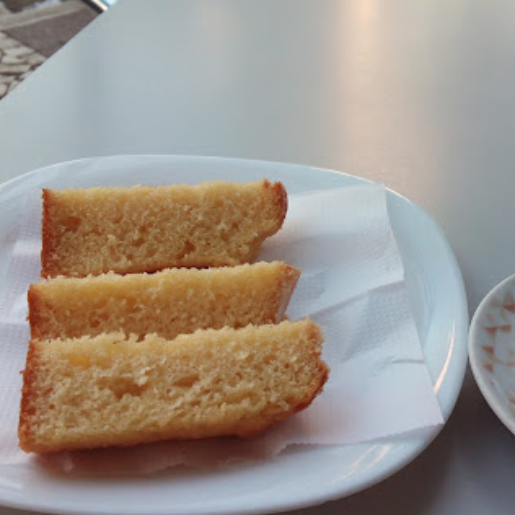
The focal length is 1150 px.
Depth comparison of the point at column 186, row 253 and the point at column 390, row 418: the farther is the point at column 186, row 253.
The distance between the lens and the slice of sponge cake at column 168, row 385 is 335 millimetres.
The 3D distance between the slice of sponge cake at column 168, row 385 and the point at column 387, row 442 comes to 66 millimetres.
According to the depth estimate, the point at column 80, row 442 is 320 millimetres from the camera.
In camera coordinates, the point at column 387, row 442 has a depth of 327 millimetres.
